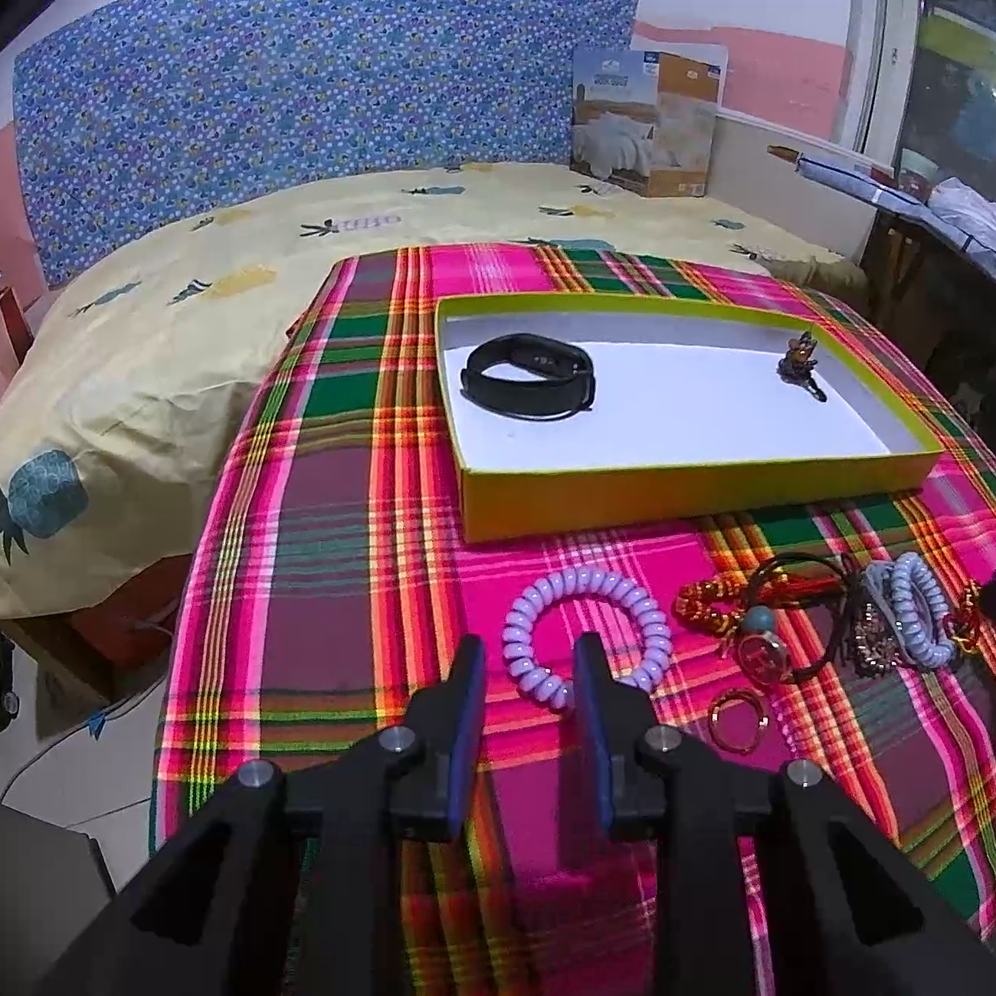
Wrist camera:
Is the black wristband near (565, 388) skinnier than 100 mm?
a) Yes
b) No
a)
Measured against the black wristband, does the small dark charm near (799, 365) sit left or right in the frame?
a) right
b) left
a)
